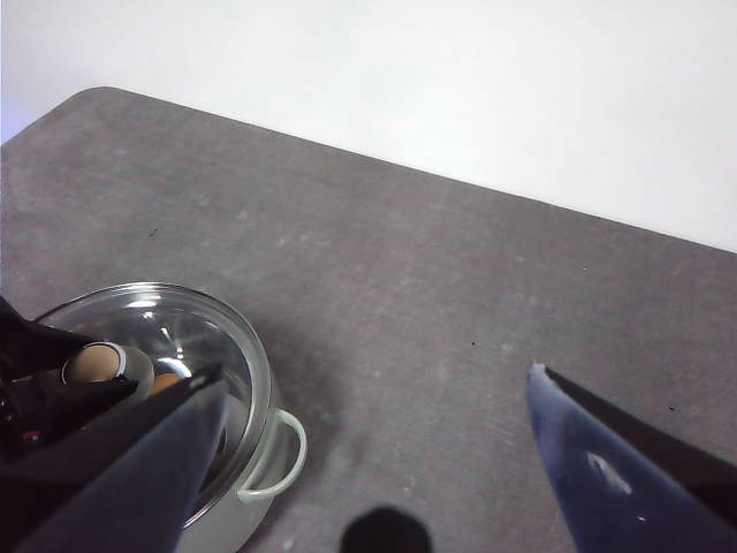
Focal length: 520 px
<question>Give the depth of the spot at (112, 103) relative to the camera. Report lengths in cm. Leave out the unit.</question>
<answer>92.1</answer>
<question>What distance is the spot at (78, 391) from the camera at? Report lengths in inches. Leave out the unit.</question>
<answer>13.0</answer>
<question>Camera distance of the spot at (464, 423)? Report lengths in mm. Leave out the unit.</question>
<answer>557</answer>
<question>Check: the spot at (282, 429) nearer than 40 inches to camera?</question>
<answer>Yes.</answer>
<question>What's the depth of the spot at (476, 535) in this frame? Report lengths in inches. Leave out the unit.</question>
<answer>19.1</answer>
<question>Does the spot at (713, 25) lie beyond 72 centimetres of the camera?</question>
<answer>No.</answer>
